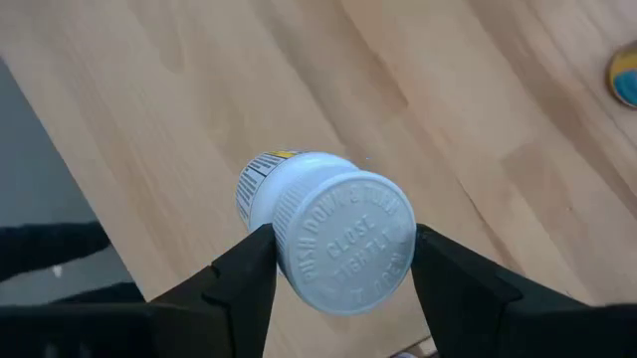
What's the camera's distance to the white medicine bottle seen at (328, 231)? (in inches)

3.6 in

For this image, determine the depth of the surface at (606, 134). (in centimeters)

33.7 cm

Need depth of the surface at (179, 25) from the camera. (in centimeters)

24.0 cm

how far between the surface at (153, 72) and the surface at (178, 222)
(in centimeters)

11.6 cm

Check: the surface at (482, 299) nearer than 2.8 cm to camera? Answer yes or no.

no

